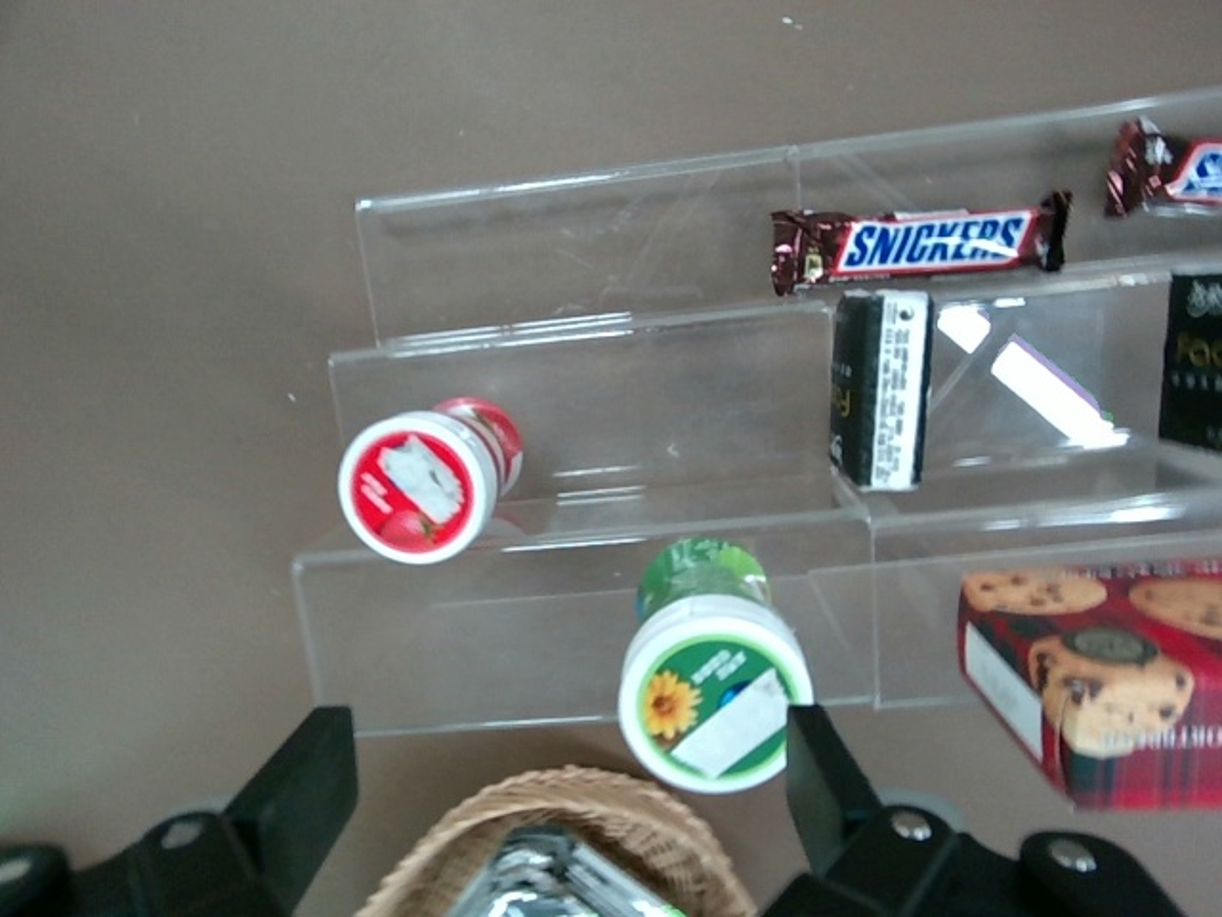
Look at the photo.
### If I put my fingers on the left side of the red gum bottle at (422, 482), from the camera's view, are they between the red gum bottle at (422, 482) and the green gum?
no

### If you edit the photo so the green gum and the red gum bottle at (422, 482) trade places, would the red gum bottle at (422, 482) then be on the left or right of the green gum?
right

